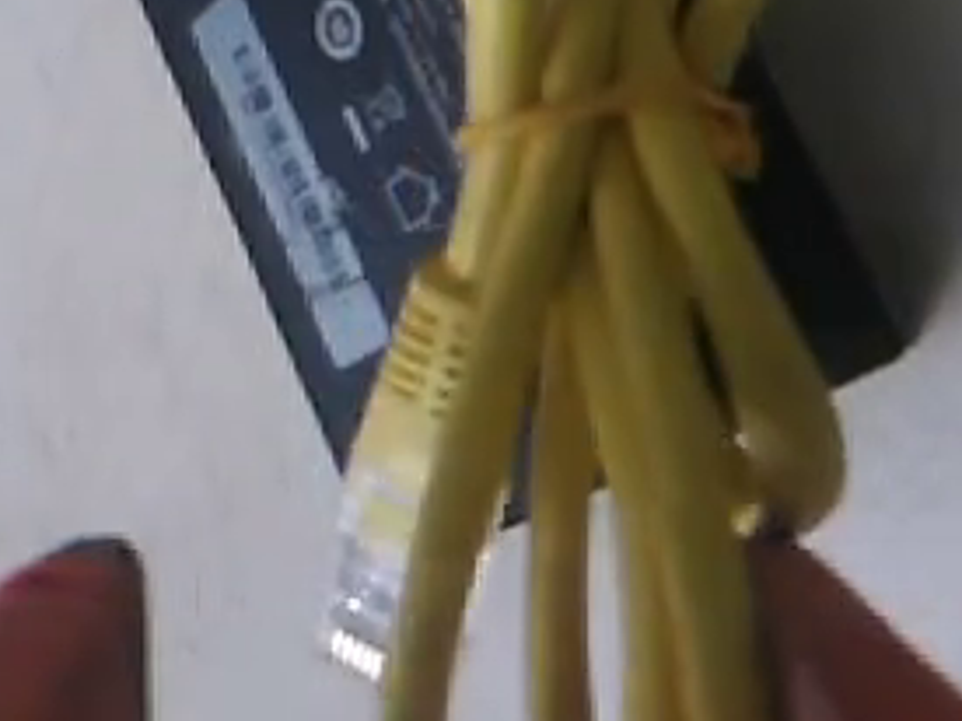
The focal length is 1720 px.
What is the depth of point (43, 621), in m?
0.10
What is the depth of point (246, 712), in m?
0.23
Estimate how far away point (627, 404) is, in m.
0.11
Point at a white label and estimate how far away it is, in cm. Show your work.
Pixel: (299, 194)
Endpoints: (215, 3), (368, 356)
Size in pixels = sqrt((368 - 215)^2 + (356 - 3)^2) = 385 px
Physical size: about 3.9 cm
Depth = focal length * physical size / size in pixels = 1720 * 3.9 / 385 = 17.4 cm
